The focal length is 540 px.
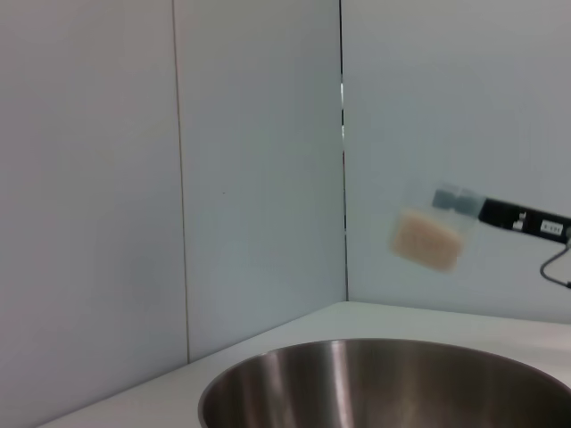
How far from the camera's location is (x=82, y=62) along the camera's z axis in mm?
551

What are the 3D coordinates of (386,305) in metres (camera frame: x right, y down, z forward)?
(0.185, 0.154, 0.938)

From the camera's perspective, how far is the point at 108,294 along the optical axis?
1.882 feet

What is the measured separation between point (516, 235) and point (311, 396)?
53.2cm

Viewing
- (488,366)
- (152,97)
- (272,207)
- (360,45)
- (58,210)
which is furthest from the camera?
(360,45)

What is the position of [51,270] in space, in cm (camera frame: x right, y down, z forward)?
(-21.7, 5.2, 52.2)

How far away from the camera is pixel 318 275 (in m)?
0.912

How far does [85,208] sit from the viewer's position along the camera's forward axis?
552 mm

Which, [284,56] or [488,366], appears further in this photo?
[284,56]

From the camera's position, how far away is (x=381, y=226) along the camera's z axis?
0.947 m

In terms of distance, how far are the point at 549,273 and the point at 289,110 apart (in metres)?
0.450

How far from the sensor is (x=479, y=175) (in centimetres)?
83.8

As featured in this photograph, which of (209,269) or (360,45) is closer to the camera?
(209,269)

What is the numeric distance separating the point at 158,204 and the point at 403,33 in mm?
528

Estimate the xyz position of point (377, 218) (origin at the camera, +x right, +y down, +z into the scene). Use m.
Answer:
(0.172, 0.003, 0.951)

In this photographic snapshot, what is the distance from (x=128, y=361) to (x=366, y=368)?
29.3cm

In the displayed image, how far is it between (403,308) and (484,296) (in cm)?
13.0

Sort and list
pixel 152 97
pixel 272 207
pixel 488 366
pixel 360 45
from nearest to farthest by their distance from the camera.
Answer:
1. pixel 488 366
2. pixel 152 97
3. pixel 272 207
4. pixel 360 45

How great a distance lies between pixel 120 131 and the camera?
0.588m

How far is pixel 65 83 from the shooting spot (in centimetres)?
53.5

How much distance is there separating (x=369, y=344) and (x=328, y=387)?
0.045 m

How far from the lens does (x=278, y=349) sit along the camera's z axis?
40.8 cm
